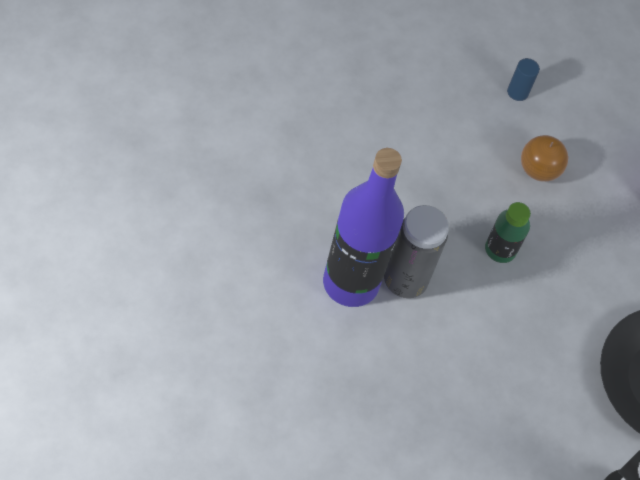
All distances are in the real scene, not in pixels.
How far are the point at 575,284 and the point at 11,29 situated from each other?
34.21 inches

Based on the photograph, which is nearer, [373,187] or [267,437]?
[373,187]

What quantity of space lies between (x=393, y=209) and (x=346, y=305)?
0.712ft

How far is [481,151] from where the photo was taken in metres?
1.833

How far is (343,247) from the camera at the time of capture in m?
1.575

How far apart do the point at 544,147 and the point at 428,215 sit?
10.70 inches

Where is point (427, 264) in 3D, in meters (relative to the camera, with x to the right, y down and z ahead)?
(0.135, 0.031, 1.618)

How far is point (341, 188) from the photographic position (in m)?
1.775

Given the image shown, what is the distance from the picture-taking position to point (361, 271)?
1601mm

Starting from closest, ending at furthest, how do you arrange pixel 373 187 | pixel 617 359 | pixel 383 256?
pixel 373 187
pixel 383 256
pixel 617 359

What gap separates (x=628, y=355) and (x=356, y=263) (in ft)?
1.298

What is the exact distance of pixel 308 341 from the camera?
1657 mm

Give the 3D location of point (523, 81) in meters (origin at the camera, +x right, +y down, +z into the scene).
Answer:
(0.290, -0.226, 1.842)

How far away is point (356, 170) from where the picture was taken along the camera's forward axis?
1.793 m

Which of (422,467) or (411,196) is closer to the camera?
(422,467)

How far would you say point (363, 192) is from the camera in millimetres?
1503

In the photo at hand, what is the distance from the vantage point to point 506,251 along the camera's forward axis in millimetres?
1719
